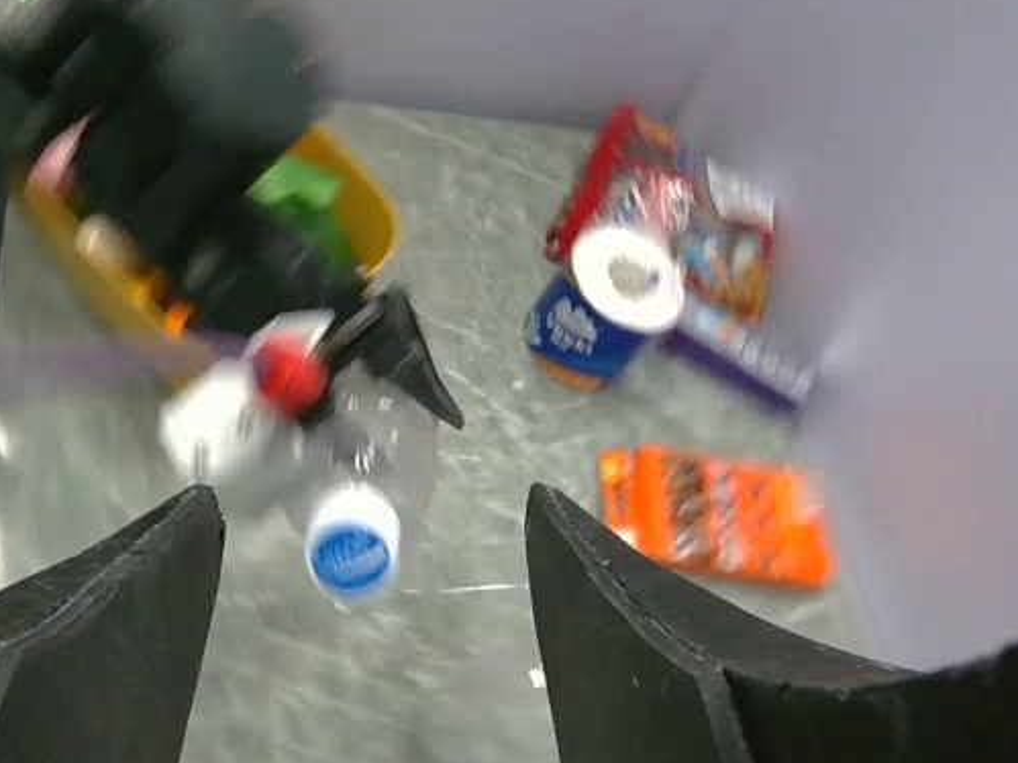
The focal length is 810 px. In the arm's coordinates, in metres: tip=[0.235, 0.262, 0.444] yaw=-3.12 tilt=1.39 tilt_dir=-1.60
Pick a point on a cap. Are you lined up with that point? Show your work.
Cap: pixel (353, 531)
Going straight down, the gripper lands at: (205, 745)
Error right in the image ≈ 0.018 m
Error up in the image ≈ 0.030 m
Image right, in the arm's axes = (cos(yaw), sin(yaw)) = (cos(-3.12), sin(-3.12)) = (-1.000, -0.022)
Image up, in the arm's axes = (-sin(yaw), cos(yaw)) = (0.022, -1.000)
Move = error right * image right + error up * image up = 0.018 * (-1.000, -0.022) + 0.030 * (0.022, -1.000) = (-0.017, -0.030) m
New position = tip + move = (0.235, 0.262) + (-0.017, -0.030) = (0.218, 0.232) m
Length of the move = sqrt((-0.017)^2 + (-0.030)^2) = 0.034 m
Lined up (within 0.02 m)? 0.034 >= 0.02, so no
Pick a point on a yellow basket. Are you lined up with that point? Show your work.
Yellow basket: pixel (123, 298)
Going straight down, the gripper lands at: (205, 745)
Error right in the image ≈ -0.093 m
Error up in the image ≈ 0.268 m
Image right, in the arm's axes = (cos(yaw), sin(yaw)) = (cos(-3.12), sin(-3.12)) = (-1.000, -0.022)
Image up, in the arm's axes = (-sin(yaw), cos(yaw)) = (0.022, -1.000)
Move = error right * image right + error up * image up = -0.093 * (-1.000, -0.022) + 0.268 * (0.022, -1.000) = (0.099, -0.266) m
New position = tip + move = (0.235, 0.262) + (0.099, -0.266) = (0.334, -0.004) m
Length of the move = sqrt(0.099^2 + (-0.266)^2) = 0.284 m
Lined up (within 0.02 m)? 0.284 >= 0.02, so no
